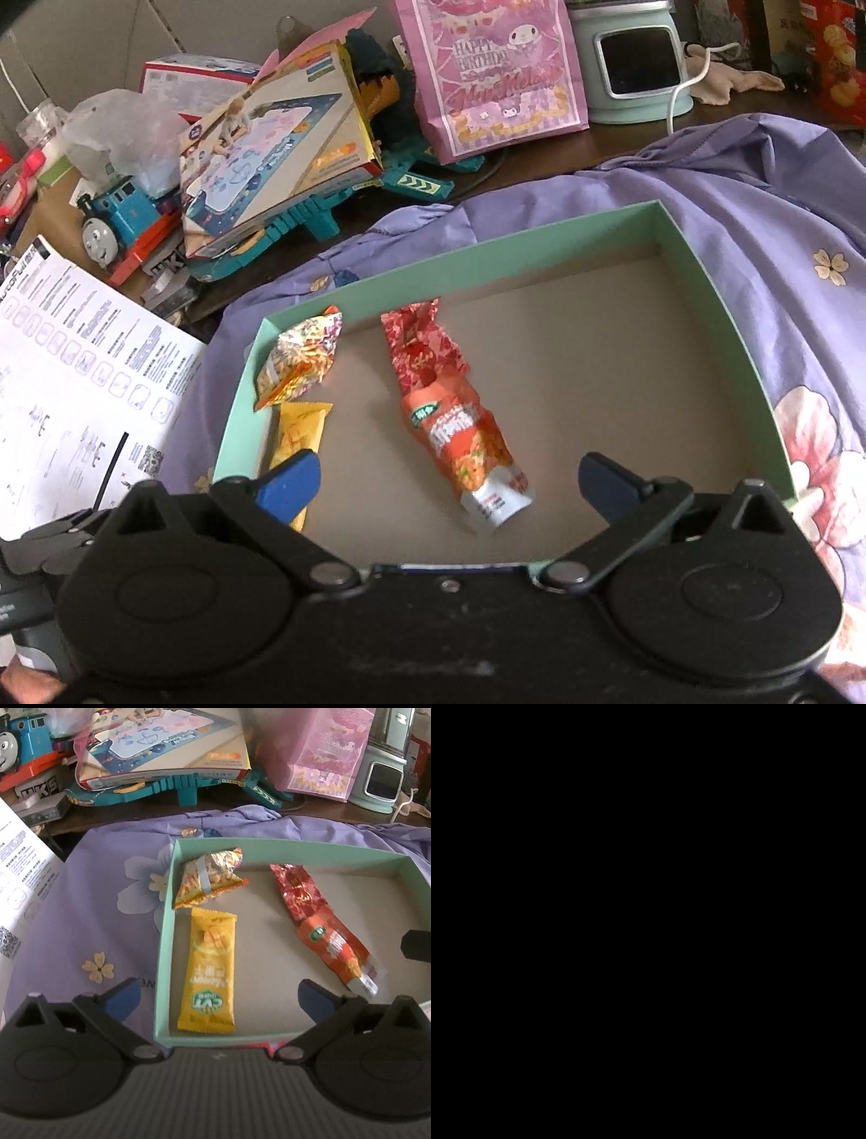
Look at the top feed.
- depth from camera for the orange pouch located at (x=470, y=449)
- 0.251 m
- How far is the red wrapper located at (x=419, y=347) to the surface at (x=343, y=463)?
- 0.112 m
- Answer this for the image: the red wrapper located at (x=419, y=347) closer to the camera than the shallow mint-green box located at (x=719, y=303)? Reply YES or NO.
- NO
- The mint appliance located at (x=633, y=60) is how far from the camera?
- 0.362 m
